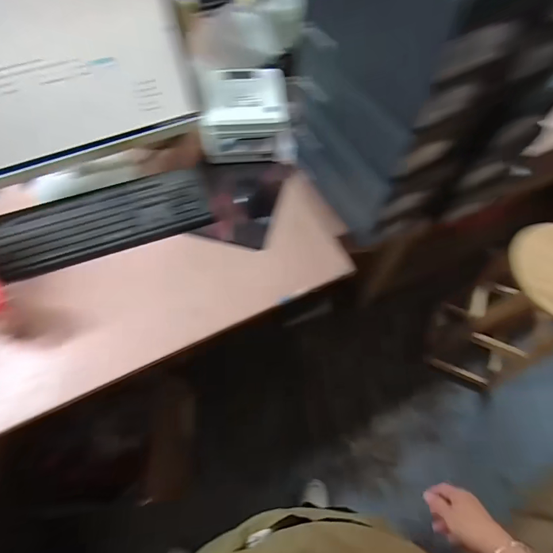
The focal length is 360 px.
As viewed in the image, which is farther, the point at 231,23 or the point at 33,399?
the point at 231,23

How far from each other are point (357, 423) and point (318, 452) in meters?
0.167

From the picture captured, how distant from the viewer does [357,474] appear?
1.195 m

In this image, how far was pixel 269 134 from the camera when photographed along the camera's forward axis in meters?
0.794

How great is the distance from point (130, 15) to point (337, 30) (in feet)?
1.791

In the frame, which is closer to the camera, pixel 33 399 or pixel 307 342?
pixel 33 399

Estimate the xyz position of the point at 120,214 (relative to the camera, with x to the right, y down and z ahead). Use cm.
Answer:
(-33.3, -13.2, 77.0)

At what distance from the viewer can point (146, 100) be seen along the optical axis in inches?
34.09

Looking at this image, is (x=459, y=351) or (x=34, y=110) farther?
(x=459, y=351)

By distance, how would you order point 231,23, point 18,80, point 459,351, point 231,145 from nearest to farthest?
point 18,80 → point 231,145 → point 231,23 → point 459,351

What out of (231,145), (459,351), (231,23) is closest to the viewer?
(231,145)

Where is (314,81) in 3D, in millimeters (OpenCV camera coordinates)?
(68, -354, 654)

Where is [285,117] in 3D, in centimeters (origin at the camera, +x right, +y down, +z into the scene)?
(1.9, -34.2, 77.5)

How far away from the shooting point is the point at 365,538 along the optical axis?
1.236ft

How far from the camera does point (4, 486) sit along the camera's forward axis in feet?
2.753

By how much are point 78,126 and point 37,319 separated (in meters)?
0.403

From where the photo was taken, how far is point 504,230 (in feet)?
4.532

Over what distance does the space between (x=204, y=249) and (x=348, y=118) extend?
0.382m

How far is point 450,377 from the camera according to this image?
1.292m

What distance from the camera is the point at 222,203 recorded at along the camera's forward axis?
792 mm

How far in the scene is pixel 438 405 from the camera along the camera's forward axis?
51.28 inches

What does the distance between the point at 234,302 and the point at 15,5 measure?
2.199 feet

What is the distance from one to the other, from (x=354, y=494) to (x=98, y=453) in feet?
2.638
